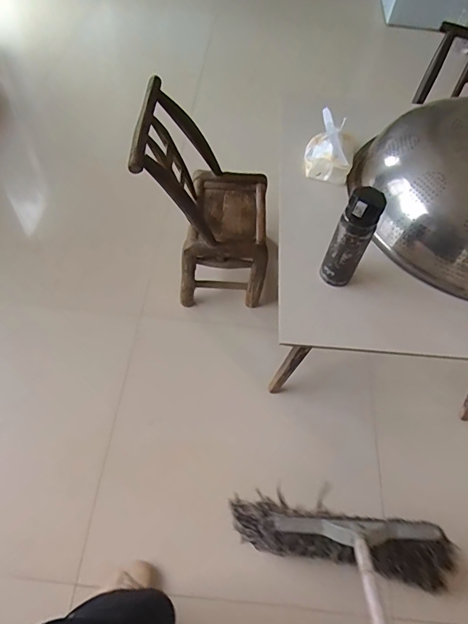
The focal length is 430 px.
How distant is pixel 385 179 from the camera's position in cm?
97.7

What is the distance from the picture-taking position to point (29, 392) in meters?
1.563

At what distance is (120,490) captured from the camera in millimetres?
1315

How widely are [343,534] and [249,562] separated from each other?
0.336 metres

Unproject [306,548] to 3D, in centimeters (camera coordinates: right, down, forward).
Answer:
(17.9, 58.7, 107.9)

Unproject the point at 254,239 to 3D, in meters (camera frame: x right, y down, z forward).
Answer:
(0.066, -0.233, 1.392)

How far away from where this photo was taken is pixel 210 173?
5.174 ft

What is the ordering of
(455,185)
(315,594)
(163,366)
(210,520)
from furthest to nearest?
(163,366)
(210,520)
(315,594)
(455,185)

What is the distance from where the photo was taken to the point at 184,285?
1515mm

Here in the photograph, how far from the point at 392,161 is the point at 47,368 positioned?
4.335ft

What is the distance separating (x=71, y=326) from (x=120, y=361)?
0.265m

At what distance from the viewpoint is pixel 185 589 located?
3.847ft

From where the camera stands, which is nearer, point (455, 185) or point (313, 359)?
point (455, 185)

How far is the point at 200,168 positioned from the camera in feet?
5.032

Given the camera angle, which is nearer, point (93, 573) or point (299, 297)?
point (93, 573)

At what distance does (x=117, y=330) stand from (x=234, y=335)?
436 mm

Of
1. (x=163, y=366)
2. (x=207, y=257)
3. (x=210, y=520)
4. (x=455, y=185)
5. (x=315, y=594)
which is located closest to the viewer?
(x=455, y=185)

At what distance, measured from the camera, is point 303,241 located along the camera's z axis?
4.351 feet

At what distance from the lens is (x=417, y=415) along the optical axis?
1436mm

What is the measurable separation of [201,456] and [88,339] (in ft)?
2.028

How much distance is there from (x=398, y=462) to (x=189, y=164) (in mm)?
1233

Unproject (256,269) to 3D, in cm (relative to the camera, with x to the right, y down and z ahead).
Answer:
(7.5, -14.4, 145.8)

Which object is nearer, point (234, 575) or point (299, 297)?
point (234, 575)
